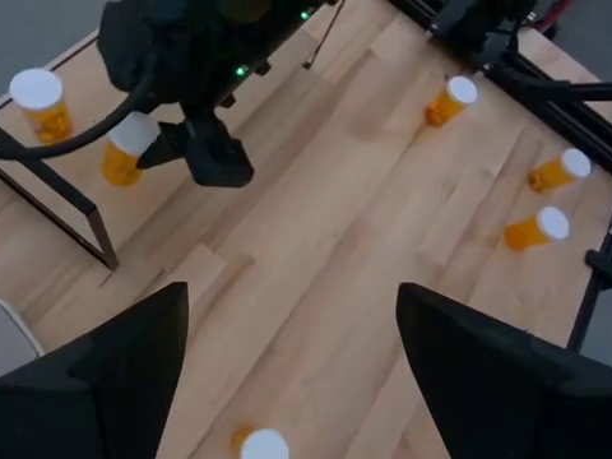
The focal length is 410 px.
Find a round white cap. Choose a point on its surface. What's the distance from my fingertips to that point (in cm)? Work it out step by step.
Where the fingertips would meet: at (299, 305), depth ~ 11.0 cm
Round white cap: at (552, 221), depth ~ 53.4 cm
Forward = object depth - fingertip depth = 53.4 - 11.0 = 42.4 cm
Right of the fingertips ~ 37.0 cm
Down from the fingertips ~ -3.5 cm
Total distance = sqrt(forward**2 + right**2 + down**2) = sqrt(42.4**2 + 37.0**2 + (-3.5)**2) = 56.4 cm
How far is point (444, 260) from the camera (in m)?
0.556
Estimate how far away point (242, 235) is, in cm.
50.0
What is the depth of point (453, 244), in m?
0.567
